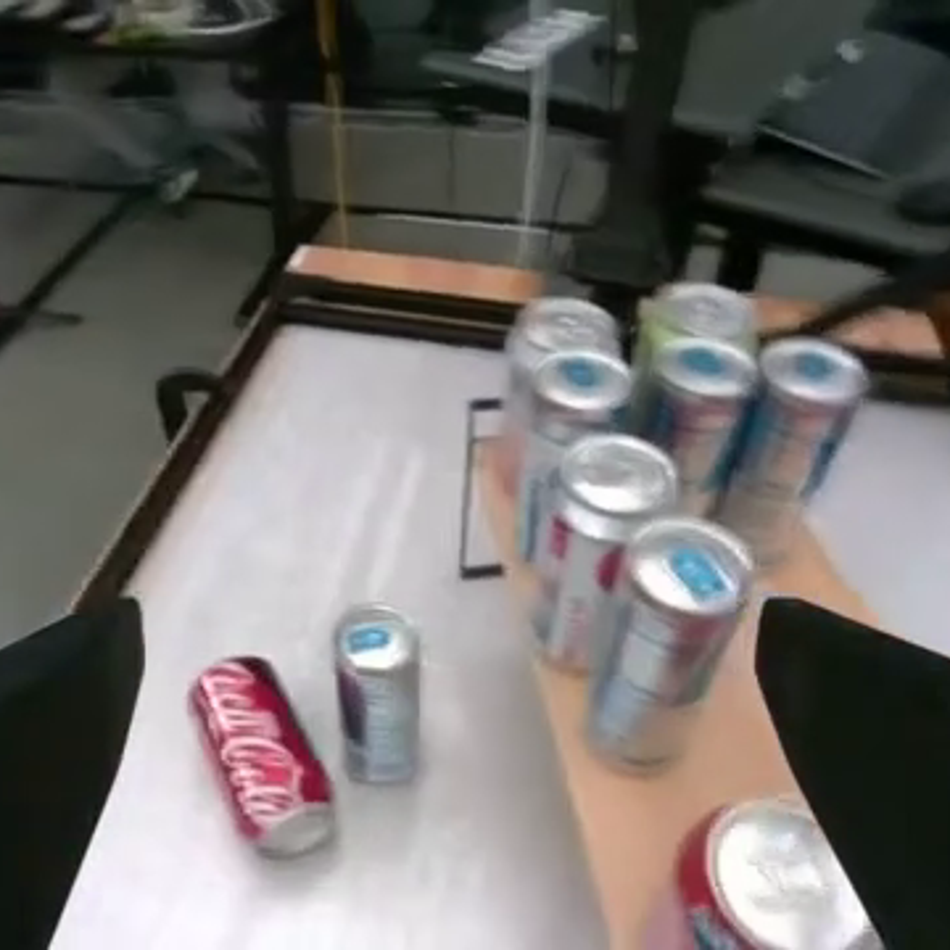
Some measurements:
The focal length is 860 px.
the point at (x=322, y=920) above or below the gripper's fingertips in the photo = Below.
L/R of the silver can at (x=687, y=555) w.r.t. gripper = Right.
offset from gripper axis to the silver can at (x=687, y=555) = Right: 12.3 cm, down: 9.3 cm.
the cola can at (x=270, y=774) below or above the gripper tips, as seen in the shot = Below.
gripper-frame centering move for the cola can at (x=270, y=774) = Left: 6.8 cm, down: 28.6 cm.
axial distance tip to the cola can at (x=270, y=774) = 32.8 cm.
